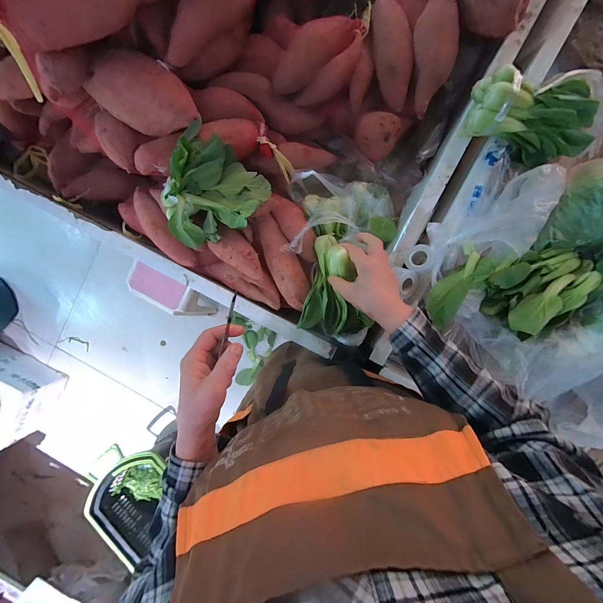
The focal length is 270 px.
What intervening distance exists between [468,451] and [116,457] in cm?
135.4

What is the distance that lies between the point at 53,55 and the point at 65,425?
194.0 cm

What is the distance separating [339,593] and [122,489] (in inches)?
58.12

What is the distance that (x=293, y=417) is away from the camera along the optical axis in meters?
0.293

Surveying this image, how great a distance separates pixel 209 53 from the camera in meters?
0.445

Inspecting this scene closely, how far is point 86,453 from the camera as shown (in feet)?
5.523

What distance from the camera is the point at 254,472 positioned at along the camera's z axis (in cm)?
23.9

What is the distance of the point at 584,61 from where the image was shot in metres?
0.533

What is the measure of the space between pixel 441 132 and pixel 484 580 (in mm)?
673

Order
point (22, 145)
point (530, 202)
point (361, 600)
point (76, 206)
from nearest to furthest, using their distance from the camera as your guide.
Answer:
point (361, 600) < point (530, 202) < point (76, 206) < point (22, 145)

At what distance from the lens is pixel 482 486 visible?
19.7 cm

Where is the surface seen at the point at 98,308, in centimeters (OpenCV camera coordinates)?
(-114.7, 3.8, 152.1)

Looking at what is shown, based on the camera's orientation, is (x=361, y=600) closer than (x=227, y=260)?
Yes

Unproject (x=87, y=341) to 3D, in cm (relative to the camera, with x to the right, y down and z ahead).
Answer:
(-121.4, 22.5, 153.2)

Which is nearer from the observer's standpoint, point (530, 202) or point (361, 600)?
point (361, 600)

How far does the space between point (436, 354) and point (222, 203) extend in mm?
396

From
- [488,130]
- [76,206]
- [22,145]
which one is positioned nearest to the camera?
[488,130]

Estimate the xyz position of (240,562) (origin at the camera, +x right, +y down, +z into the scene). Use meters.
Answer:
(-0.042, 0.179, 0.185)

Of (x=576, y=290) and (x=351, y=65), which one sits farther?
(x=351, y=65)

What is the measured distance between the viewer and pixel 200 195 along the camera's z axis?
1.471 feet

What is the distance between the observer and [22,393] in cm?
133.7

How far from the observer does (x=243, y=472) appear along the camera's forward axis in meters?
0.243

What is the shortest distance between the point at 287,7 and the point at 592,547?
0.879 metres
